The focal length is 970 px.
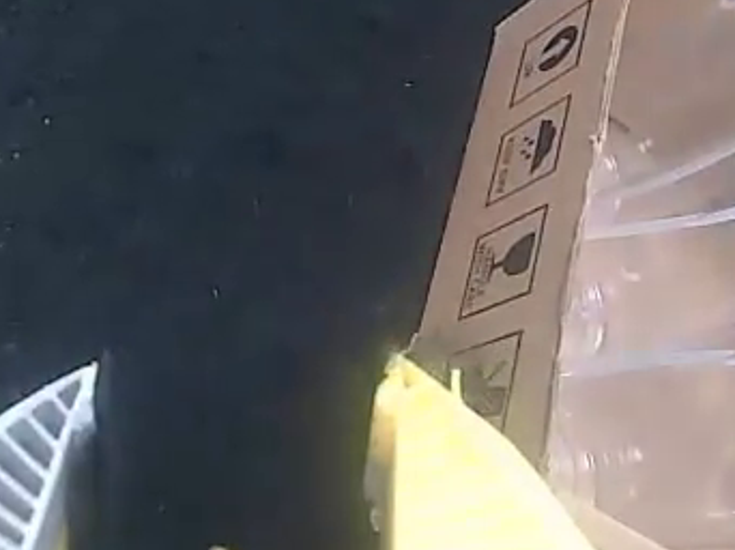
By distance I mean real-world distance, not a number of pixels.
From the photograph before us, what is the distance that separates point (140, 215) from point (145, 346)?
2.8cm

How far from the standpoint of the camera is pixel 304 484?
0.678ft

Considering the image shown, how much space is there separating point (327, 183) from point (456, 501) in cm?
13.2

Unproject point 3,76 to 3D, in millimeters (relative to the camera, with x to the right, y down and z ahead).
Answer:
(-74, -41, 192)

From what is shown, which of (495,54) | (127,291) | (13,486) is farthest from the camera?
(495,54)

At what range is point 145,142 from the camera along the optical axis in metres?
0.207

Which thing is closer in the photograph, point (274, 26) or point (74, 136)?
point (74, 136)

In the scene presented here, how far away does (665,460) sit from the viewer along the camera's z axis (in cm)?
27.0

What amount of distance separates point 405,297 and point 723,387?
0.351 feet

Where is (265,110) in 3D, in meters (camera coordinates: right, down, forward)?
(-0.024, -0.039, 0.228)

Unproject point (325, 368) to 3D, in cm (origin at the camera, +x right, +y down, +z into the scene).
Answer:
(-0.9, 2.1, 21.8)

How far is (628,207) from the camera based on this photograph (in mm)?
290

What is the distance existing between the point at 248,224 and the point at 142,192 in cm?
2.6

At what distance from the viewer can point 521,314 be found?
20.5 centimetres

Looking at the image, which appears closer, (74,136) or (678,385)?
(74,136)

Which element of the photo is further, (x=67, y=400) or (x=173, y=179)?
(x=173, y=179)

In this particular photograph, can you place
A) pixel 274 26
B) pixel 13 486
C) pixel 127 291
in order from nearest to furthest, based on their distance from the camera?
pixel 13 486 < pixel 127 291 < pixel 274 26

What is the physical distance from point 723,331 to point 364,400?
5.01 inches

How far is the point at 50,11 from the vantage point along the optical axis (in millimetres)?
203

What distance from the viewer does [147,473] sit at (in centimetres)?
18.7

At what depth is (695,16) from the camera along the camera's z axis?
0.261 metres

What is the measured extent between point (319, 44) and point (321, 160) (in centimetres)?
3.2

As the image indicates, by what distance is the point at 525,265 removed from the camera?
0.213 meters
